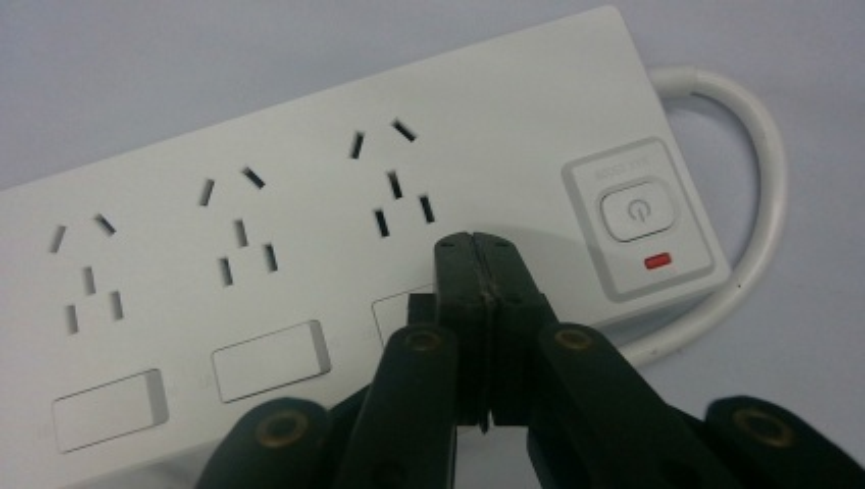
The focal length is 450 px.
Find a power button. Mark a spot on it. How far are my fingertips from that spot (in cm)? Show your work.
Where the fingertips would meet: pixel (466, 269), depth ≈ 11.2 cm
Power button: pixel (637, 210), depth ≈ 11.3 cm
Ahead = object depth - fingertip depth = 11.3 - 11.2 = 0.1 cm
Right of the fingertips ≈ 4.4 cm
Down from the fingertips ≈ -1.5 cm
Straight-line distance = √(ahead² + right² + down²) = √(0.1² + 4.4² + (-1.5)²) = 4.6 cm
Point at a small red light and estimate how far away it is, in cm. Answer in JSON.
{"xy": [659, 259], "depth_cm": 11.1}
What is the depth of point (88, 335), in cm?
11.8
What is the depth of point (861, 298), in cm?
13.2
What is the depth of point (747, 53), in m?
0.147
